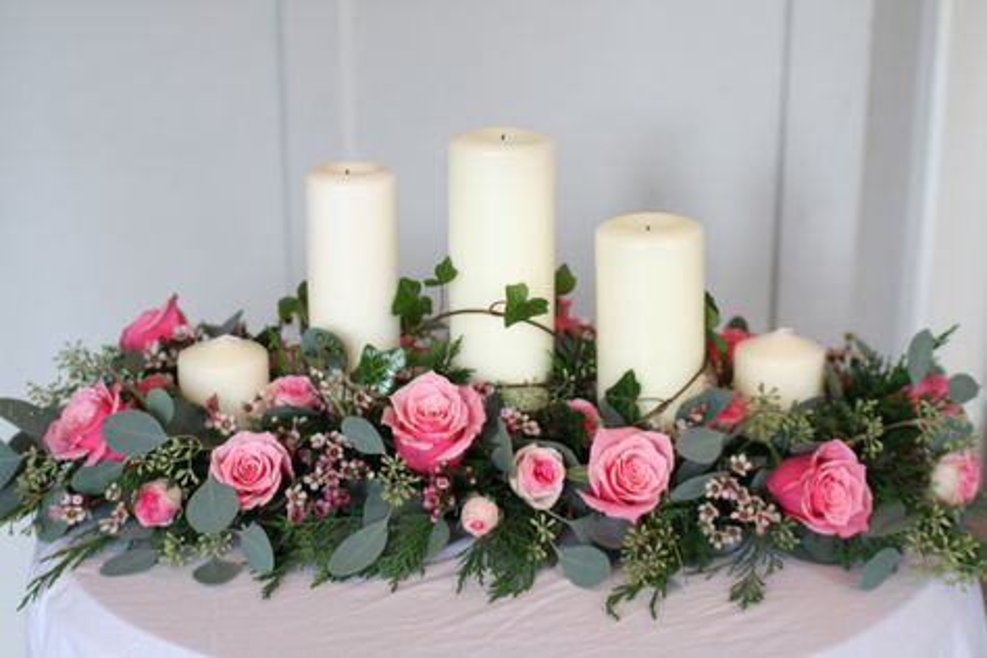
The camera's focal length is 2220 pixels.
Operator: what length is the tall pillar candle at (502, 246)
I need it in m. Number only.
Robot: 0.17
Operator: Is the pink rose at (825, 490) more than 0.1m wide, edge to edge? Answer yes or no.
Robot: no
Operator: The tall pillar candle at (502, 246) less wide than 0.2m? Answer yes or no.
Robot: yes
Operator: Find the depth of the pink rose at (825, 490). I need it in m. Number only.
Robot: 1.38
